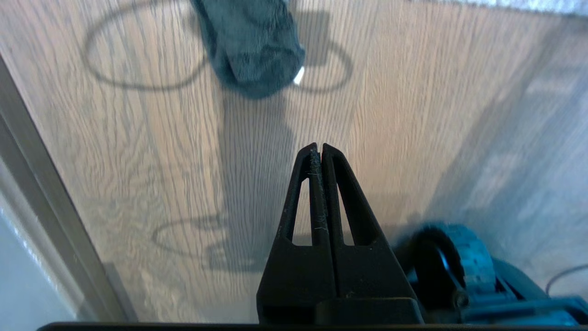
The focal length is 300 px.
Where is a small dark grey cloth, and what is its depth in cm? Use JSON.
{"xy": [248, 26], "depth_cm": 26.1}
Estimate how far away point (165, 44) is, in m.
0.303
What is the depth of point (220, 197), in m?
0.441
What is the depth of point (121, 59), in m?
0.305
